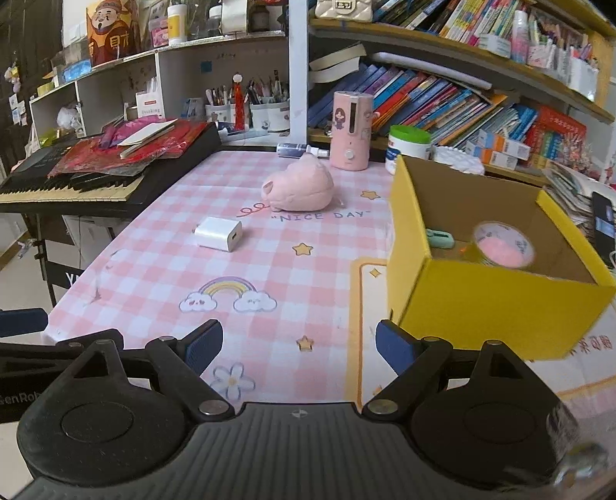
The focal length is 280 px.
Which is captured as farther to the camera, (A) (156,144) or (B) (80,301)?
(A) (156,144)

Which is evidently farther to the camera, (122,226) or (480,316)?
(122,226)

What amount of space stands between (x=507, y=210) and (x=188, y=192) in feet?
1.75

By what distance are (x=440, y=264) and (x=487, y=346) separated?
0.11 meters

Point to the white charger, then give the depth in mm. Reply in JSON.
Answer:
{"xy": [220, 234], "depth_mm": 353}

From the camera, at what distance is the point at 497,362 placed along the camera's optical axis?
6.9 cm

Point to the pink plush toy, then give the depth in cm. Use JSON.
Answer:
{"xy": [298, 187], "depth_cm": 39.9}

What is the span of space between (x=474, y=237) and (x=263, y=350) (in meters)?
0.27

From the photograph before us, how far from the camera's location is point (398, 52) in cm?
54.8

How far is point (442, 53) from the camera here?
502 mm

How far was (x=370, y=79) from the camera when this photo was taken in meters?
0.59

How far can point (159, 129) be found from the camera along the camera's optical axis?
594mm

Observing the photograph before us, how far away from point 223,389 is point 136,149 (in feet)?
1.86

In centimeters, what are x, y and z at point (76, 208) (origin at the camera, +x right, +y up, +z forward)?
(-49.6, 10.6, 50.2)

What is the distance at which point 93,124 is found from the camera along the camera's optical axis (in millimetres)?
794

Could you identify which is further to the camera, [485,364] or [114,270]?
[114,270]

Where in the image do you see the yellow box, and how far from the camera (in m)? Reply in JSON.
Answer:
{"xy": [501, 308], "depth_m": 0.186}

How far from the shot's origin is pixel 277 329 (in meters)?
0.27

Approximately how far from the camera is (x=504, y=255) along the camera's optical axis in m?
0.27

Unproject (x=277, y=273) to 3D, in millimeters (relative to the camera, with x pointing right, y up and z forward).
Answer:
(-22, -21, 334)
